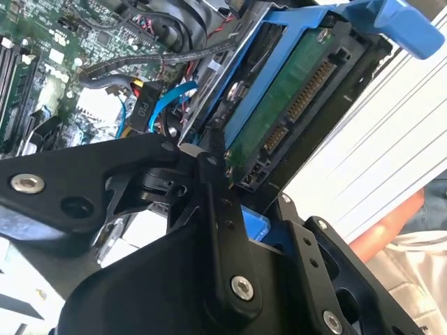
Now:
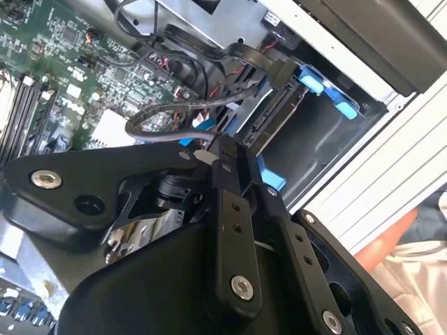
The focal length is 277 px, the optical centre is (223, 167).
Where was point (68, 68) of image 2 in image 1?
[49, 30]
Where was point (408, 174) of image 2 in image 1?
[411, 154]
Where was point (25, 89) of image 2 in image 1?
[6, 53]
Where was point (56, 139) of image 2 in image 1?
[40, 109]
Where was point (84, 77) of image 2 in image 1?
[66, 41]
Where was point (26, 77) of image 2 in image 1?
[4, 39]
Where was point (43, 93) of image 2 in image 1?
[23, 56]
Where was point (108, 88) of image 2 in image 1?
[92, 53]
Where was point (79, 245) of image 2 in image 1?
on the gripper
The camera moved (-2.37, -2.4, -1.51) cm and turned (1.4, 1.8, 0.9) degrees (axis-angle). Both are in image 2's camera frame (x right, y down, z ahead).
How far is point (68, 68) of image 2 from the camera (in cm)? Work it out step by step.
Same point in image 1: (49, 30)
Lens distortion: small
Without the rotation = (49, 30) rotated by (-1.4, -1.8, -0.9) degrees = (37, 38)
Shift in x = 37 - 68 = -31 px
Pixels from centre = 37 - 223 = -186 px
Depth = (focal length × move right - pixels from centre × move ahead) / shift = (277 × (-2.37) - (-186) × (-1.51)) / (-31) = (-656.49 - 280.86) / (-31) = -937.35 / (-31) = 30.2 cm
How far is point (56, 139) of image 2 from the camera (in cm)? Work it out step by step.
Same point in image 1: (40, 109)
Lens distortion: small
Without the rotation = (40, 109) rotated by (-1.4, -1.8, -0.9) degrees = (27, 118)
Shift in x = 27 - 56 = -29 px
Pixels from centre = 27 - 223 = -196 px
Depth = (focal length × move right - pixels from centre × move ahead) / shift = (277 × (-2.37) - (-196) × (-1.51)) / (-29) = (-656.49 - 295.96) / (-29) = -952.45 / (-29) = 32.8 cm
